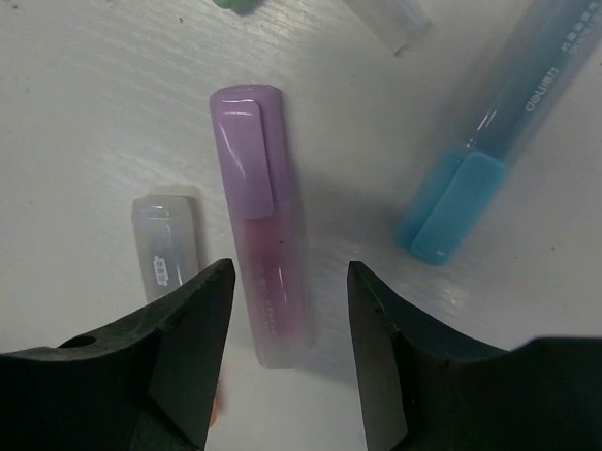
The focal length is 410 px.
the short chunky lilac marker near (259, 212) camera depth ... 6.0 inches
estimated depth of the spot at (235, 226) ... 6.3 inches
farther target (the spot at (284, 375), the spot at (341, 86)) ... the spot at (284, 375)
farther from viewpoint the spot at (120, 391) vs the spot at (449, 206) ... the spot at (449, 206)
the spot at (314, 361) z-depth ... 7.4 inches
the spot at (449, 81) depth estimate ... 5.3 inches
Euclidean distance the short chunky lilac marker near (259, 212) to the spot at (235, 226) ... 0.5 inches
